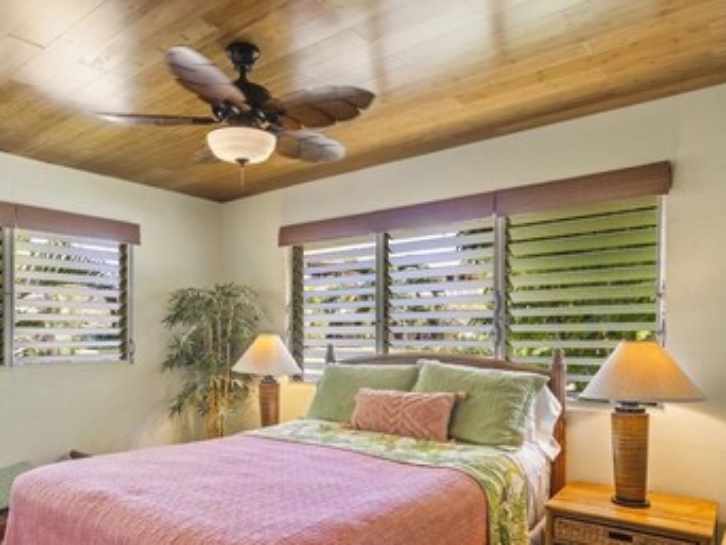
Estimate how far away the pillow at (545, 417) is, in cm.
293.6
